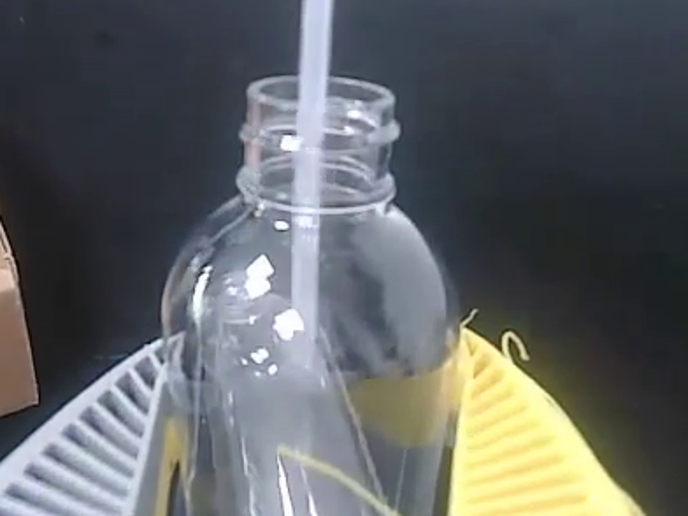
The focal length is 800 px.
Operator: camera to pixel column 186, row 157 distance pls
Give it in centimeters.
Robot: 36 centimeters
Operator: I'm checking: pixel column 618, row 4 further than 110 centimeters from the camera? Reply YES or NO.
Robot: NO
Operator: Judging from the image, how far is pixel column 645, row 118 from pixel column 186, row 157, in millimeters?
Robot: 241 millimeters
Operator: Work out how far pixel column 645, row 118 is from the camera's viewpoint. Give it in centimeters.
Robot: 43 centimeters
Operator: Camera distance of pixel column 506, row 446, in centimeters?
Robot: 10 centimeters
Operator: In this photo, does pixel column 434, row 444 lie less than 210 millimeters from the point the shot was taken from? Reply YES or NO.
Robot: YES
